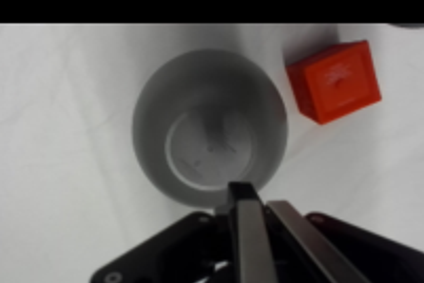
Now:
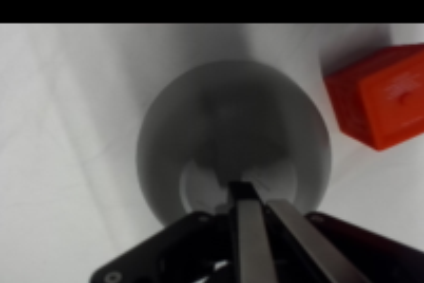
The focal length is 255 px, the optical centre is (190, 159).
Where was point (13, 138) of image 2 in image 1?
[30, 107]
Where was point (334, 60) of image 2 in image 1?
[294, 53]
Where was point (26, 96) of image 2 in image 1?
[43, 72]
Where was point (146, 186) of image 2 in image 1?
[140, 147]
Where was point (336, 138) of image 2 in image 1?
[293, 117]
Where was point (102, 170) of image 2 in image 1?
[104, 137]
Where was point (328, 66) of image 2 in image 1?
[289, 57]
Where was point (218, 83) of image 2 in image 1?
[199, 66]
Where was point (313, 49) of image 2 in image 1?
[277, 43]
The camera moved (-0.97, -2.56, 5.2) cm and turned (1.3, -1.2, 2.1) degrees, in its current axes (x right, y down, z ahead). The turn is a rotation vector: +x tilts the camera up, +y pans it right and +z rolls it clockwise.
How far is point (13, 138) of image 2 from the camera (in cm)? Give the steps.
In image 1: (30, 107)
Lens distortion: small
With the camera's turn undone = (30, 107) rotated by (-1.3, 1.2, -2.1) degrees = (36, 119)
Disparity in x = 36 - 13 = 23 px
Pixels from centre = 36 - 190 = -154 px
Depth = (focal length × move right - pixels from centre × move ahead) / disparity = (255 × (-0.97) - (-154) × 5.2) / 23 = (-247.35 - (-800.8)) / 23 = 553.45 / 23 = 24.1 cm
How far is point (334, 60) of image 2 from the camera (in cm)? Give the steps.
In image 1: (294, 53)
Lens distortion: small
With the camera's turn undone = (294, 53) rotated by (-1.3, 1.2, -2.1) degrees = (295, 55)
Disparity in x = 295 - 334 = -39 px
Pixels from centre = 295 - 190 = 105 px
Depth = (focal length × move right - pixels from centre × move ahead) / disparity = (255 × (-0.97) - 105 × 5.2) / (-39) = (-247.35 - 546) / (-39) = -793.35 / (-39) = 20.3 cm
